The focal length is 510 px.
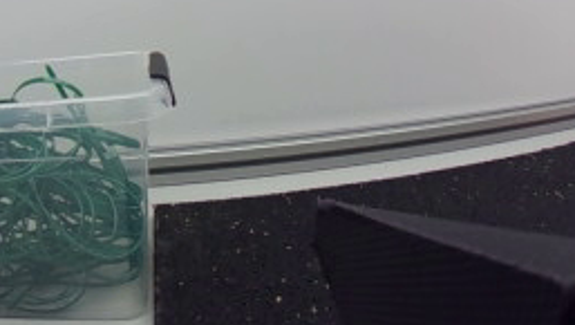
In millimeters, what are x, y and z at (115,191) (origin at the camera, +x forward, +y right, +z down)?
(311, -109, 20)

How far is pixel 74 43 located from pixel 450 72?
1.703ft

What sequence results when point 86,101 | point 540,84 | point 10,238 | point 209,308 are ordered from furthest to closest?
point 540,84 > point 209,308 > point 10,238 > point 86,101

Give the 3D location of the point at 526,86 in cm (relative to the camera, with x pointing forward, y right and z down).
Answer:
(75.8, 39.6, -10.4)

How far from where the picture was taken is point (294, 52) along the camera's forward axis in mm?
637

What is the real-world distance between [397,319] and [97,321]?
32.4 cm

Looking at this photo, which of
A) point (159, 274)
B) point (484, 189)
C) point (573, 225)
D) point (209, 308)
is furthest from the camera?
point (484, 189)

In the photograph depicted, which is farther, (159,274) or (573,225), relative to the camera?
(573,225)

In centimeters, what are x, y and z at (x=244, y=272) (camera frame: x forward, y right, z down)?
(40.5, -3.1, 8.9)

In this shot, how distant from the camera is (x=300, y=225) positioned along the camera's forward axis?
48.2cm

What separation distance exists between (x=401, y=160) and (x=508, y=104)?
9.39 inches

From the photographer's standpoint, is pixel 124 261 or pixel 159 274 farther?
pixel 159 274

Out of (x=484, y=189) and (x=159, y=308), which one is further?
(x=484, y=189)

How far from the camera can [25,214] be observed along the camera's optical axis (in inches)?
11.90

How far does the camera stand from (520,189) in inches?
20.95

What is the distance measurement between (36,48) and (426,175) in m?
0.491

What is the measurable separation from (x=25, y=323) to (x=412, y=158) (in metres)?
0.511

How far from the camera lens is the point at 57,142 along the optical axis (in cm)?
28.2

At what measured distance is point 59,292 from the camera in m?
0.336

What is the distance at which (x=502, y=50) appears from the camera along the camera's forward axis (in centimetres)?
72.3

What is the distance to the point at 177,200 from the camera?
559 mm

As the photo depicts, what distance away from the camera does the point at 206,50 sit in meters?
0.606

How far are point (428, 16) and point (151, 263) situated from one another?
0.490 m
